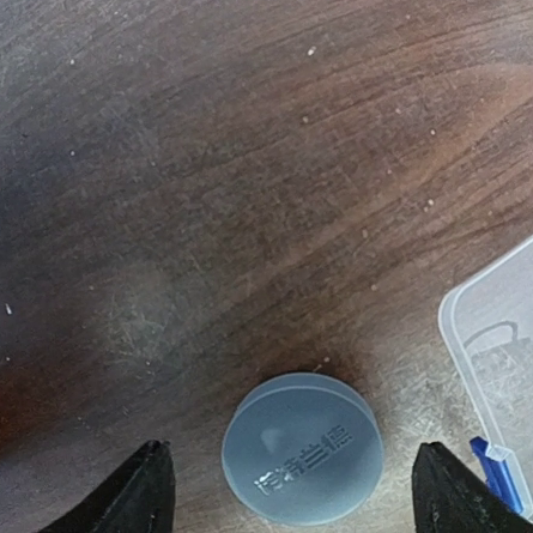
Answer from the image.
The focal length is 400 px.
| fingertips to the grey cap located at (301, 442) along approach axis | 17 millimeters |
